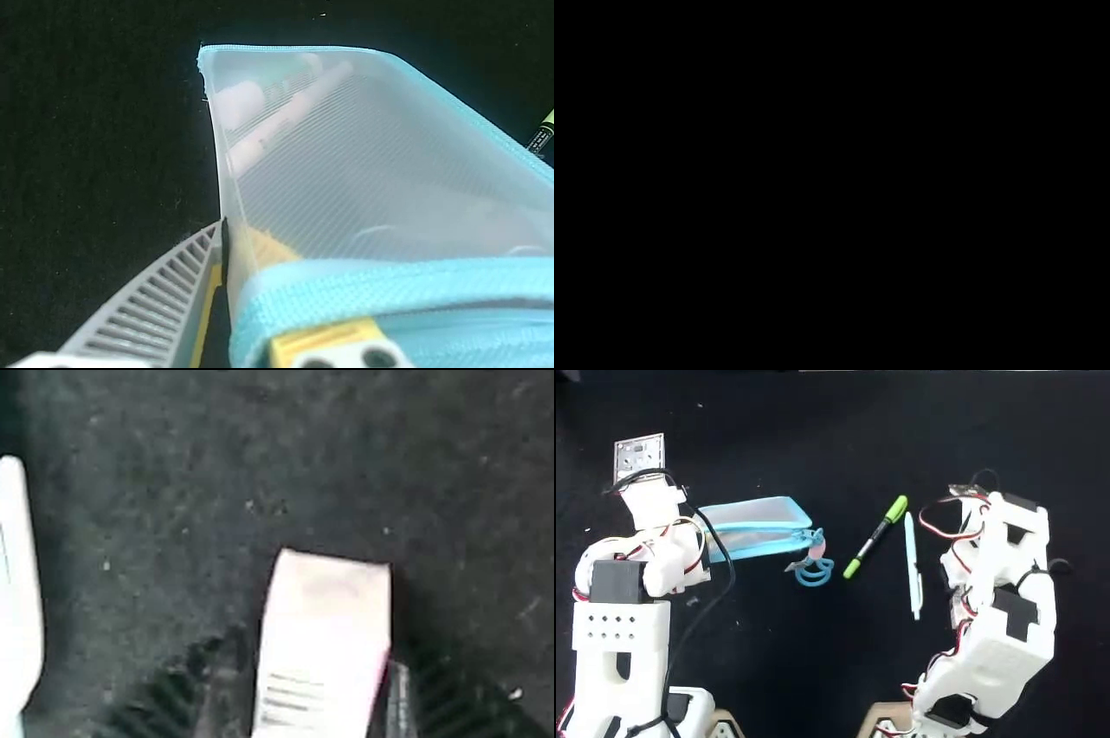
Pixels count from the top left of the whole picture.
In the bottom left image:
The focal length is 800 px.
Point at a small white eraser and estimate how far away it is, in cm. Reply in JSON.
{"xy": [308, 735], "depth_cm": 12.1}
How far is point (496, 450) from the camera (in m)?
0.094
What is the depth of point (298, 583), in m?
0.111
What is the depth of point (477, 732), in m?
0.102
